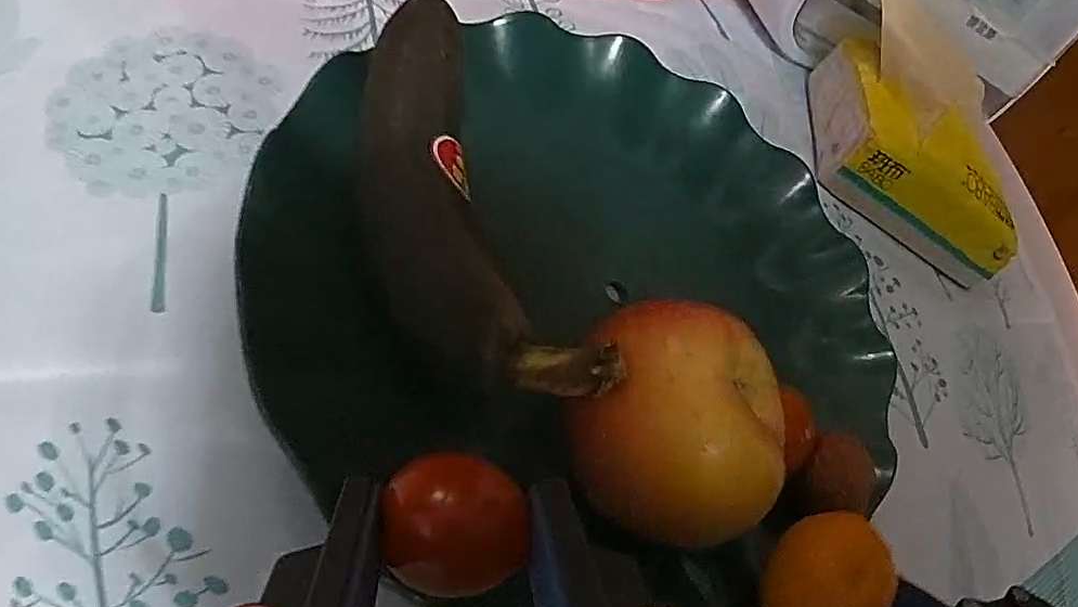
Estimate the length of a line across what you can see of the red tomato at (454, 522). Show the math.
True size: about 2.6 cm
Opposite edges: (452, 452), (458, 597)
Size in the image = sqrt((458 - 452)^2 + (597 - 452)^2) = 145 px
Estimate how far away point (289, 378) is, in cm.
16.2
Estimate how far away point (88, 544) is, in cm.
15.0
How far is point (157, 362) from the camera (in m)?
0.18
